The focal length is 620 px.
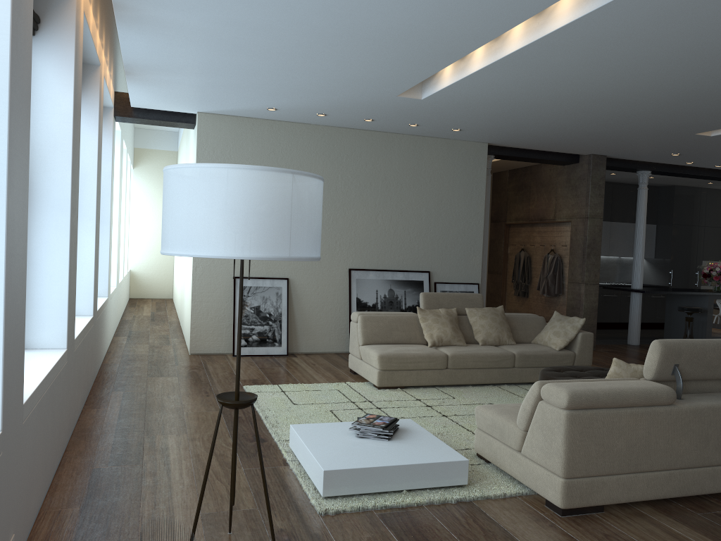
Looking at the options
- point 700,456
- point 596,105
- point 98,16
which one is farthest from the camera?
point 596,105

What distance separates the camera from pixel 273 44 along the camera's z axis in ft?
16.2

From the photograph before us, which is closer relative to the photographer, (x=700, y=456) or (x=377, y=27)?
(x=700, y=456)

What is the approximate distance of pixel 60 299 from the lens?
13.3 feet

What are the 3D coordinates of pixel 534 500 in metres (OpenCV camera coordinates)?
(1.01, 1.34, 3.63)

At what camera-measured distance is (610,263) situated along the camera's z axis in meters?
13.4

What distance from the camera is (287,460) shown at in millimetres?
4094

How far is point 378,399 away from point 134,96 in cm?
432

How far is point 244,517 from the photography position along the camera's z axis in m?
3.24

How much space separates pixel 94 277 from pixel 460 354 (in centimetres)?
366

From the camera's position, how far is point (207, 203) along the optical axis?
2.44m

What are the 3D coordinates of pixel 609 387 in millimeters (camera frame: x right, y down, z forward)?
(1405, 662, 3525)

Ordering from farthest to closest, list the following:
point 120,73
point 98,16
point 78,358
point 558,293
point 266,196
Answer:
1. point 558,293
2. point 120,73
3. point 98,16
4. point 78,358
5. point 266,196

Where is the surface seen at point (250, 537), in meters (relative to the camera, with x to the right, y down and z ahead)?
(-0.53, 1.29, 3.02)

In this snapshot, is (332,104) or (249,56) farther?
(332,104)

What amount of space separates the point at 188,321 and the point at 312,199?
605cm

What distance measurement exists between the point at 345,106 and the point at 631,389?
459 cm

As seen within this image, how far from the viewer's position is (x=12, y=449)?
2526 millimetres

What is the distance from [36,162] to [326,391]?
3282 mm

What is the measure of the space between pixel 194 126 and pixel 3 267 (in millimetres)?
6111

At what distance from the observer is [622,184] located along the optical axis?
12.9 m

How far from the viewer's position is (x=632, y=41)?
452cm

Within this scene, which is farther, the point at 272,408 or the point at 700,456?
the point at 272,408
